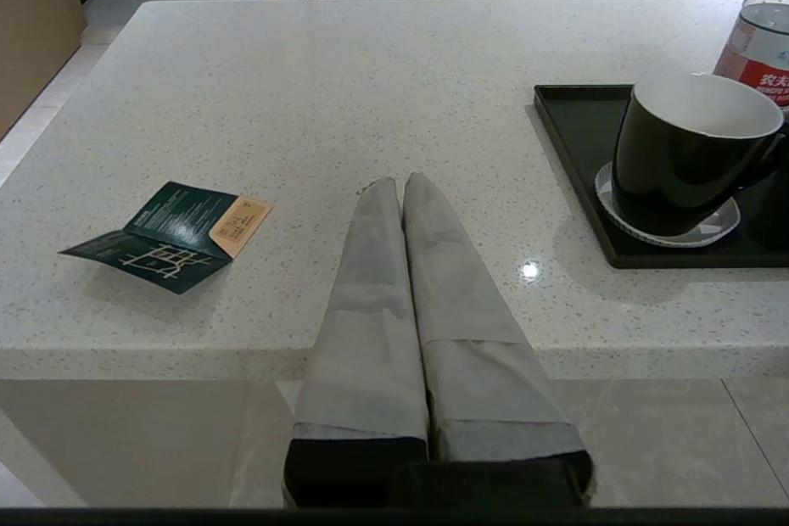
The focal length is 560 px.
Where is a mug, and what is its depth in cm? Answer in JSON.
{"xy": [705, 132], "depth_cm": 36.8}
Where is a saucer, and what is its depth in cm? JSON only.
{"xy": [719, 223], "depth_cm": 39.9}
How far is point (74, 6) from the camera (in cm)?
279.8
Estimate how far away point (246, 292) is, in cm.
37.9
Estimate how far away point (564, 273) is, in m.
0.391
